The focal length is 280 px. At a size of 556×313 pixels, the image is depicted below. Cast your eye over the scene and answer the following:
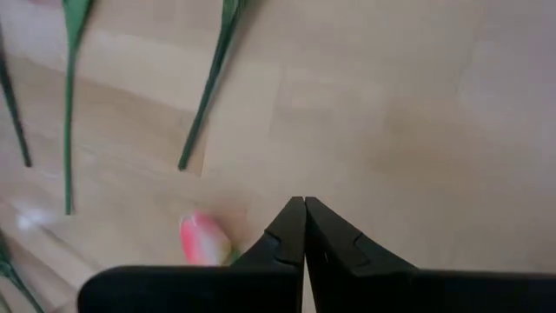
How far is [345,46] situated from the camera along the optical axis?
163 millimetres

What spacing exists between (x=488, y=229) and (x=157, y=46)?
10.10 inches

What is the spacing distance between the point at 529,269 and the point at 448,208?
4.5 cm

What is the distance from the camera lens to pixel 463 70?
140 millimetres

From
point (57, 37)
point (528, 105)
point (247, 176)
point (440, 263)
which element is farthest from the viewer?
point (57, 37)

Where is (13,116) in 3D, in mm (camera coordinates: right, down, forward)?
(-312, -49, 326)

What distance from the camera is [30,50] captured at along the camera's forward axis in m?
0.302

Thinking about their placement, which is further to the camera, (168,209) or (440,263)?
(168,209)

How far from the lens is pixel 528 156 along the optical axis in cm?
13.3

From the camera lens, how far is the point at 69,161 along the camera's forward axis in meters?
0.295

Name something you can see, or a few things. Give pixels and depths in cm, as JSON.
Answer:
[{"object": "pink bud", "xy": [202, 238], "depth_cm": 19.5}]

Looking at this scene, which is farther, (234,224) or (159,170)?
(159,170)

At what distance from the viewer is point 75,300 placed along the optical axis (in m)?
0.323

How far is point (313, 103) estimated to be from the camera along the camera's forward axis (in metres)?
0.176

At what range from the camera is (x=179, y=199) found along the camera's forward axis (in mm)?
234

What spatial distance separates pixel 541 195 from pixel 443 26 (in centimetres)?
9.5

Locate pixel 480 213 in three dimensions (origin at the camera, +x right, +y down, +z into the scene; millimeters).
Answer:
(105, 28, 144)

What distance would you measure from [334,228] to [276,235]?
17 millimetres
